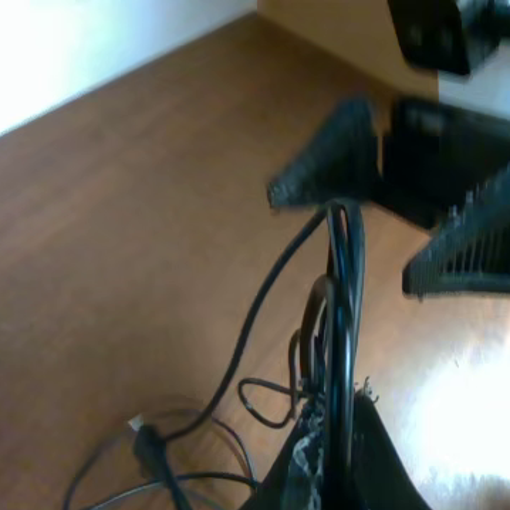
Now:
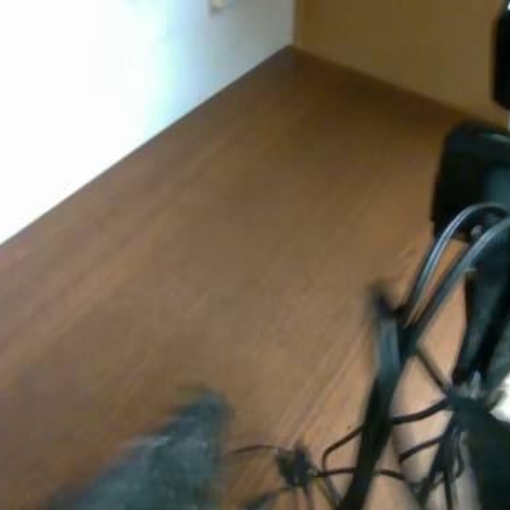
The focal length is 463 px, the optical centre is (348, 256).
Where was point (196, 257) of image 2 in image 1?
[140, 217]
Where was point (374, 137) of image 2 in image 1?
hidden
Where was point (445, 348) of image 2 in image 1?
[386, 330]
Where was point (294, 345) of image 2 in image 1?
[238, 315]
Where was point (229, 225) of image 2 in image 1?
[178, 187]
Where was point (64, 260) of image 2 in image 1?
out of view
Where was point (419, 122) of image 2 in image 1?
[379, 108]
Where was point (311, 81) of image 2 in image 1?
[274, 51]
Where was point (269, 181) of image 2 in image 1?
[223, 147]
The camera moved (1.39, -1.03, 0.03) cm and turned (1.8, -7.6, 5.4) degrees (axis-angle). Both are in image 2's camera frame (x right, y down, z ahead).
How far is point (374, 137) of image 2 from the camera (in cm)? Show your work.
Match in image 1: hidden, so can't triangulate
Estimated depth ≈ 75.8 cm
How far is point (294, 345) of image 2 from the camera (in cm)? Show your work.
Match in image 1: (238, 315)
Lens distortion: small
With the camera's turn undone = (238, 315) rotated by (-1.8, 7.6, -5.4) degrees = (307, 336)
Parallax in x = 307 - 294 = 13 px
Pixels from centre = 307 - 348 = -41 px
Depth = (focal length × move right - pixels from centre × move ahead) / parallax = (463 × 1.39 - (-41) × 0.03) / 13 = (643.57 - (-1.23)) / 13 = 644.8 / 13 = 49.6 cm
